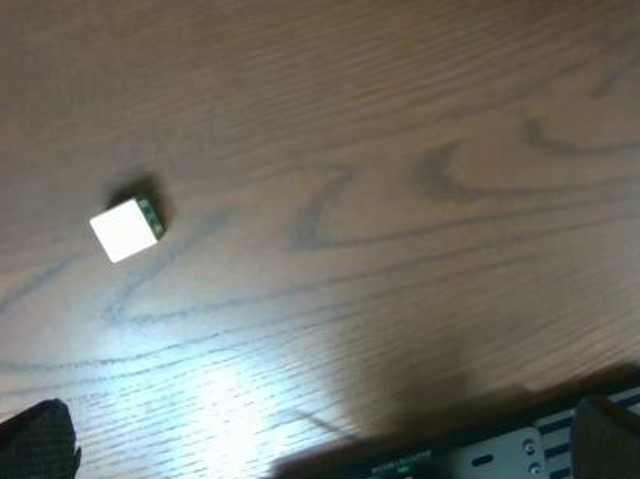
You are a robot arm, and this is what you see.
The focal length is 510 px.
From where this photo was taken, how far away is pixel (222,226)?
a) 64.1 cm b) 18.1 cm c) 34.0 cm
c
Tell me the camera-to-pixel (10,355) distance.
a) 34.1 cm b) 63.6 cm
a
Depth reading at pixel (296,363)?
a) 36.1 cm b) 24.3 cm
a
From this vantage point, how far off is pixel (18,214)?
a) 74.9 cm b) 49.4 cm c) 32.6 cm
c
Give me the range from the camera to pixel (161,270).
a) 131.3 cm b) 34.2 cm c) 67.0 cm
b
